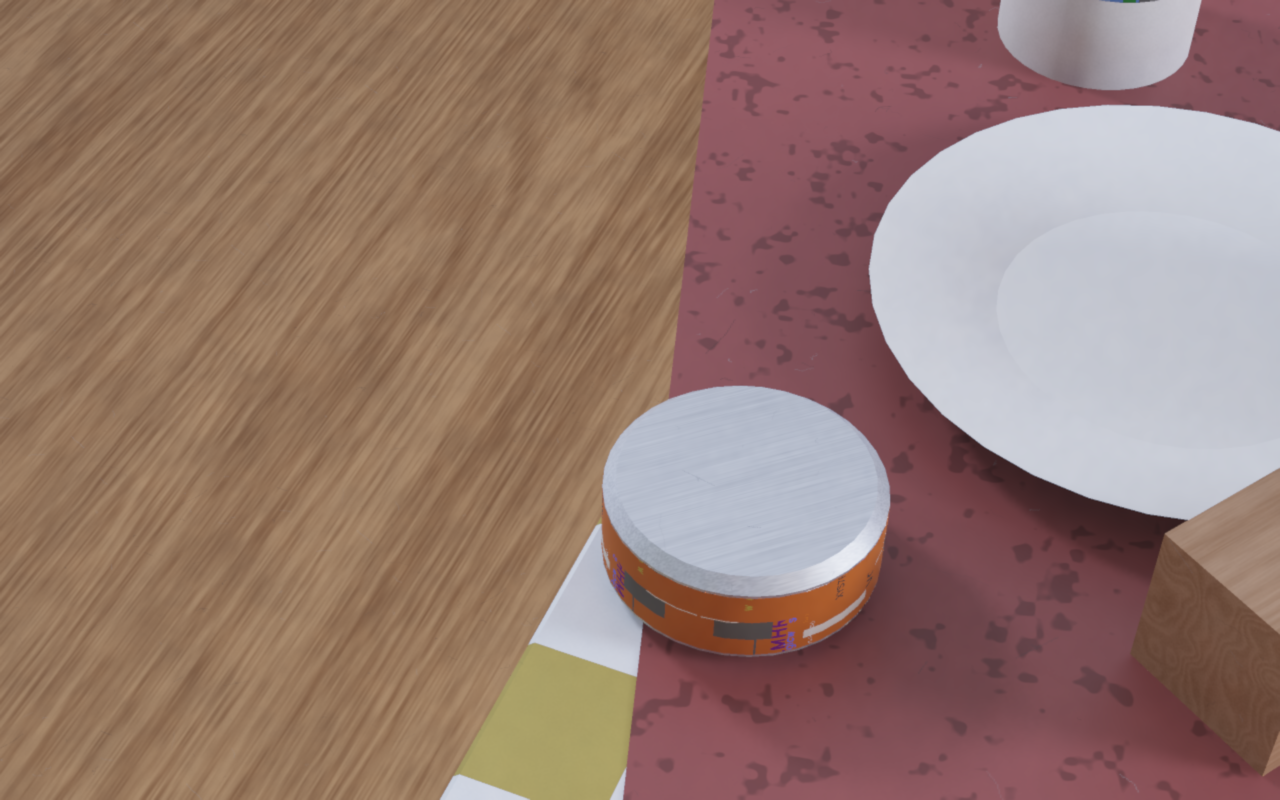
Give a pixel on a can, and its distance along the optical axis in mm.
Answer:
(743, 520), 628 mm

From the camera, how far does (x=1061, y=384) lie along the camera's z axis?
2.351ft

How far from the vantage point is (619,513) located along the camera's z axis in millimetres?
631

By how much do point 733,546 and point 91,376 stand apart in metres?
1.405

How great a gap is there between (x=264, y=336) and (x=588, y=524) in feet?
1.217

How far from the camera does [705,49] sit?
2.301 m

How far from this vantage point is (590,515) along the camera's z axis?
1824 mm

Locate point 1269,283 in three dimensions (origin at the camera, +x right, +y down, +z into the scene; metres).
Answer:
(0.218, -0.040, 0.755)

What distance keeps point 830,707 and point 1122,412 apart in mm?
156

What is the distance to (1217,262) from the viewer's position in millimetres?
762

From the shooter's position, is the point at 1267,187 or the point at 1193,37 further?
the point at 1193,37

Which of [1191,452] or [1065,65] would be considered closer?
[1191,452]

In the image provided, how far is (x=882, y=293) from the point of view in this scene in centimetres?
72.6

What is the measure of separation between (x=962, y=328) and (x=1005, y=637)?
12.5cm

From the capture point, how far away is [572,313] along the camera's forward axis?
2002 millimetres

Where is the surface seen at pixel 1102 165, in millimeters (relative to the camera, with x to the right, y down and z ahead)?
(167, -85, 789)

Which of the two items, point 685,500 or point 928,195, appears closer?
point 685,500

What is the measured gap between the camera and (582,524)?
1.817 meters
